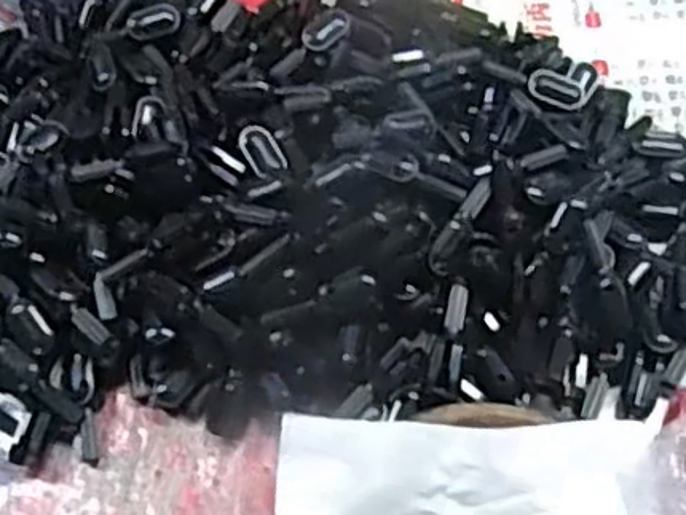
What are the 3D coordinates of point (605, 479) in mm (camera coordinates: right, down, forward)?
(88, 74, 322)

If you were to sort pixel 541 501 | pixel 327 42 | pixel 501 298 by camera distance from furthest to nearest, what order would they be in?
pixel 327 42
pixel 501 298
pixel 541 501

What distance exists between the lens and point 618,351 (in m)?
0.351

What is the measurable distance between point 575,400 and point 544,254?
0.055m

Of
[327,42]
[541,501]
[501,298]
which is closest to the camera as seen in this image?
[541,501]

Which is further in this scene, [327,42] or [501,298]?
[327,42]

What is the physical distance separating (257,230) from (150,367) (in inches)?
2.61

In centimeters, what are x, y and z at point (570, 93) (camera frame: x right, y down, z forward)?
(9.4, -6.7, 40.2)

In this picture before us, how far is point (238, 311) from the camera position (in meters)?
0.354

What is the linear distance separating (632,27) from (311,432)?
9.83 inches

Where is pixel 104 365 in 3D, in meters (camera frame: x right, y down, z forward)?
(-0.088, 0.040, 0.362)

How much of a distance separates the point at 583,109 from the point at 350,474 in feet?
0.601

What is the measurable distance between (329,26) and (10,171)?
14.7 centimetres

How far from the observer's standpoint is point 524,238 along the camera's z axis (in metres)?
0.364

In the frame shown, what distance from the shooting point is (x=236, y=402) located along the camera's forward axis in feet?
1.159

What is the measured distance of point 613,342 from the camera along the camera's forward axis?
1.151ft

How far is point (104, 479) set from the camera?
352 mm

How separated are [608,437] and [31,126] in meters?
0.258

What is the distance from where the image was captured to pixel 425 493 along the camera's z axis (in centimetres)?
32.8

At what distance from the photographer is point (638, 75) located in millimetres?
432

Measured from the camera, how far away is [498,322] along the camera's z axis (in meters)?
0.360

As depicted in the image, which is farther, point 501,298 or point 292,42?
point 292,42
